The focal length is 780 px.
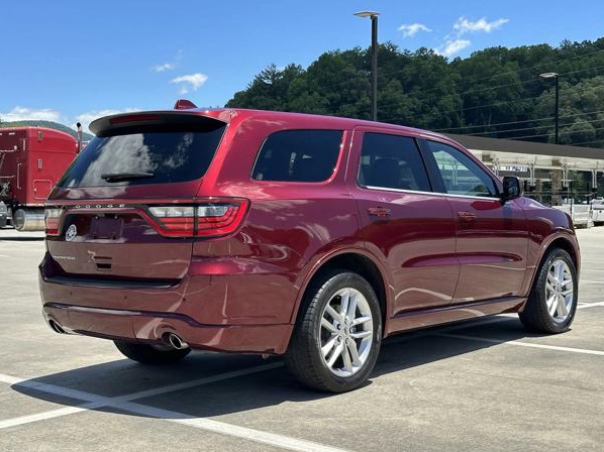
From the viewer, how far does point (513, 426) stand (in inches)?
176

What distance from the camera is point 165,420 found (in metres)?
4.61

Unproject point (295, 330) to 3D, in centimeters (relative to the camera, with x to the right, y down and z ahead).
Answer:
(-4, 67, 500)

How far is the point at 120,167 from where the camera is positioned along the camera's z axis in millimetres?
5145

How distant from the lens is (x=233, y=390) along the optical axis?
530 cm

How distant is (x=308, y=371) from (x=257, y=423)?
2.05ft

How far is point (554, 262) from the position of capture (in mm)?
7507

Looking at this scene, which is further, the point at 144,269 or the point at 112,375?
the point at 112,375

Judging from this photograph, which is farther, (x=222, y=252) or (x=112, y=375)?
(x=112, y=375)

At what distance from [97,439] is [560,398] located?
2920 mm

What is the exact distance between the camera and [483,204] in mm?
6677

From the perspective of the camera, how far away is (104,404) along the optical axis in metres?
5.02

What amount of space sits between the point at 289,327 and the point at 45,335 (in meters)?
3.70

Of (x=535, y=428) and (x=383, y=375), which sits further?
(x=383, y=375)

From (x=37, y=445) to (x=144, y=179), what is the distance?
5.60ft

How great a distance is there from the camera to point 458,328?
793cm

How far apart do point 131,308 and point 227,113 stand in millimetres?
1377

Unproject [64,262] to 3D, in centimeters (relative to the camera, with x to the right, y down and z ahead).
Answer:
(-161, 25, 532)

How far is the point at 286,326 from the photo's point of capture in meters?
4.87

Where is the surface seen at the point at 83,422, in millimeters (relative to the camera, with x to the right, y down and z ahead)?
(-1283, 1152, 4596)

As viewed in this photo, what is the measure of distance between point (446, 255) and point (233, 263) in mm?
2157
